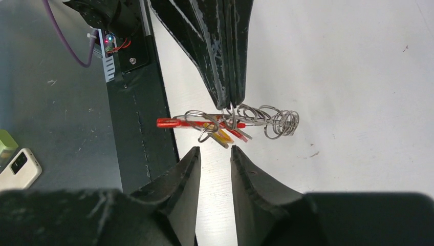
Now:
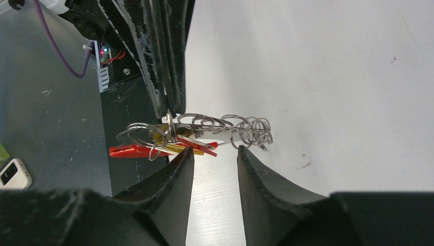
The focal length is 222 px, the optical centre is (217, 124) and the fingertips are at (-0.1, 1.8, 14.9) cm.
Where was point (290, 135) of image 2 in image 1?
[300, 124]
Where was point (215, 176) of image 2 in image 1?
[224, 165]
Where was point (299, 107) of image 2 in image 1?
[308, 97]
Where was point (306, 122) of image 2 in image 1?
[316, 111]
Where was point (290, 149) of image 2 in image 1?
[300, 138]
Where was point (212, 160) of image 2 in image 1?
[221, 150]
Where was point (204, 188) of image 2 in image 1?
[213, 177]
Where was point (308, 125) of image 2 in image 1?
[318, 114]
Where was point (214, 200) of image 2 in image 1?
[222, 189]
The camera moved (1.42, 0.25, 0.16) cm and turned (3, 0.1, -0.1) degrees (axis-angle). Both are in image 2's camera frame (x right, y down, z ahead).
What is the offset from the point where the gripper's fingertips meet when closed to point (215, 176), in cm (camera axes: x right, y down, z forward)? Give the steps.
In image 1: (224, 165)
Lens distortion: small
Corrected for the turn = (224, 165) rotated by (-3, -0.1, 0.1) degrees = (224, 177)
Shift in x = 224 - 215 = 9 px, too small to triangulate
Estimated depth ~ 39.1 cm
Right of the camera ~ -0.3 cm
Down from the camera ~ 9.0 cm
Offset = (right, down, depth) - fingertips = (-0.3, 9.0, 39.1) - (-0.1, 1.8, 14.9) = (-0.2, 7.2, 24.2) cm
If I closed now, would that point be between the fingertips? no
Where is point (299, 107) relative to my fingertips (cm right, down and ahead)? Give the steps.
In image 1: (308, 97)
Lens distortion: small
Corrected for the turn = (308, 97) rotated by (-3, -0.1, 0.1) degrees = (307, 109)
Shift in x = 307 - 299 = 8 px, too small to triangulate
Estimated depth ~ 37.4 cm
Right of the camera = (x - centre x) * depth / focal length = (299 - 217) * 37.4 / 222 = 13.8 cm
Down from the camera = (y - centre y) * depth / focal length = (107 - 124) * 37.4 / 222 = -2.9 cm
Offset = (right, down, depth) - fingertips = (13.8, -2.9, 37.4) - (-0.1, 1.8, 14.9) = (13.9, -4.7, 22.5) cm
If I closed now, would that point be between the fingertips? no
